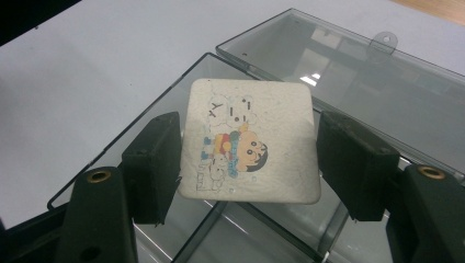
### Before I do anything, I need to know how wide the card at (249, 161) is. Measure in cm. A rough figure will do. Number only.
5

